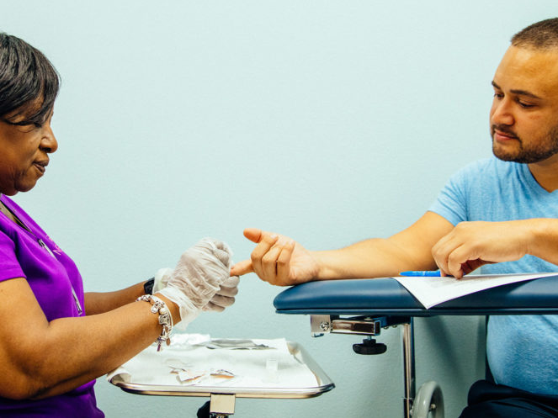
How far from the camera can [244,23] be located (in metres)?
1.69

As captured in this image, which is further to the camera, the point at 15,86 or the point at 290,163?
the point at 290,163

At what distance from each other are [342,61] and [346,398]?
1.02 metres

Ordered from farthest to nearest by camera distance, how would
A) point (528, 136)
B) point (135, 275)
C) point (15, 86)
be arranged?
1. point (135, 275)
2. point (528, 136)
3. point (15, 86)

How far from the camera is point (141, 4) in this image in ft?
5.51

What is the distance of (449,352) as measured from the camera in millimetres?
1701

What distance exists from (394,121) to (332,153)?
0.69 ft

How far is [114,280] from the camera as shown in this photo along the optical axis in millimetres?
1646

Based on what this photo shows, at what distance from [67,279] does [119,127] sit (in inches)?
27.9

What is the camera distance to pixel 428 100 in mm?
1705

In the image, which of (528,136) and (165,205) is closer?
(528,136)

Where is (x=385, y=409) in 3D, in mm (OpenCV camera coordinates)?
(319, 601, 1687)

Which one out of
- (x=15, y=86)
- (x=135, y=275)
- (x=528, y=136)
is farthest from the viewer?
(x=135, y=275)

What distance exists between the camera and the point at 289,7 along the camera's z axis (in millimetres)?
1696

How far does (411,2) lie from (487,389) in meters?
1.12

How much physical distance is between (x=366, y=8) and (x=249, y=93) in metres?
0.44

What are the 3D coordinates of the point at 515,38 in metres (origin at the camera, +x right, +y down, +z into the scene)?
(0.59, -0.42, 1.42)

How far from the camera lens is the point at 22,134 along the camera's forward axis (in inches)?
40.6

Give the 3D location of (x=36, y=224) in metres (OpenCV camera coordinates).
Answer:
(-0.57, 0.04, 1.27)

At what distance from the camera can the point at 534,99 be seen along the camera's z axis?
1.35 meters

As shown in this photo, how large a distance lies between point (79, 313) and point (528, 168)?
1.16 m

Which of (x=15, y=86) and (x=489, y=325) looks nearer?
(x=15, y=86)

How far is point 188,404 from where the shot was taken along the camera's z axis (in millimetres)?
1650
